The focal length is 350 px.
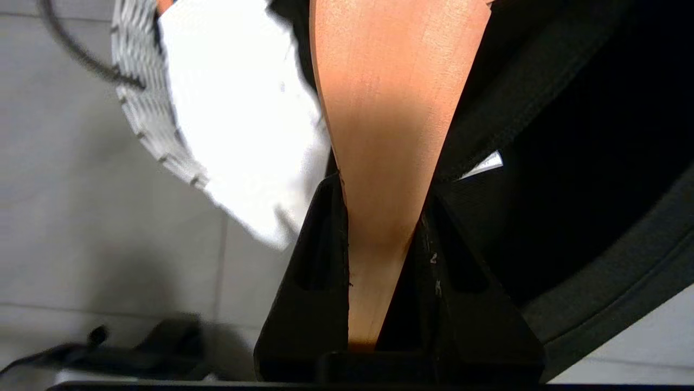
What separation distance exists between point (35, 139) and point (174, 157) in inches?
21.58

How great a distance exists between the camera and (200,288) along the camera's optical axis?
0.677 m

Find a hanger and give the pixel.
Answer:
[390, 108]

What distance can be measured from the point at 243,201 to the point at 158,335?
0.378 metres

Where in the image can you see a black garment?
[569, 162]

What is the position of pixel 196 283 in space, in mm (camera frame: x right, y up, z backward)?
(-302, -173, -677)

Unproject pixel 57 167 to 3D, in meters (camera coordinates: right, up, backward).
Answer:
(-0.587, 0.054, -0.689)

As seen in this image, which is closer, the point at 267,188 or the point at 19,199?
the point at 267,188

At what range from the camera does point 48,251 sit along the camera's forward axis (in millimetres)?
686

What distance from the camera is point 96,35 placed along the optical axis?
2.269 feet

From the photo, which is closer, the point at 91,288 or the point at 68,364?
the point at 68,364

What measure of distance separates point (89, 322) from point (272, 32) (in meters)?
0.685

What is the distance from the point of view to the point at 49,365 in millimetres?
444

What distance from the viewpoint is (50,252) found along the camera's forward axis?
68.6 cm

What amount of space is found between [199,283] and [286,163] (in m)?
0.450

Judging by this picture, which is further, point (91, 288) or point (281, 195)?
point (91, 288)

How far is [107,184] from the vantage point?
68.7 centimetres

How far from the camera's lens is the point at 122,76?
36.9cm

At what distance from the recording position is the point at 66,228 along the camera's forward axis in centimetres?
68.6
